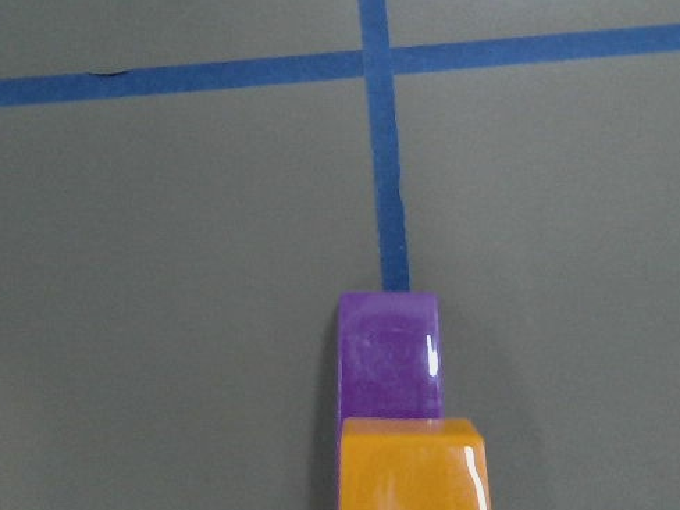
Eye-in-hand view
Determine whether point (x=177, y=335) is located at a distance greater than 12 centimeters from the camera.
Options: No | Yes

Yes

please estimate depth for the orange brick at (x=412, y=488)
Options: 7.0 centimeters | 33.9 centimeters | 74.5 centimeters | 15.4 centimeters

15.4 centimeters

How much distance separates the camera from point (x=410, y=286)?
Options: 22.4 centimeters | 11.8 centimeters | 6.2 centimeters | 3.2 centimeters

22.4 centimeters

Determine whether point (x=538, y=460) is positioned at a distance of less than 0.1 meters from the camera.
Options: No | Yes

No

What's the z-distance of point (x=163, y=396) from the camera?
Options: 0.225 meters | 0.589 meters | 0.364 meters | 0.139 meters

0.225 meters

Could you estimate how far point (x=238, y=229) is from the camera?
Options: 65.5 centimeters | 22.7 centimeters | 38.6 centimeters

22.7 centimeters

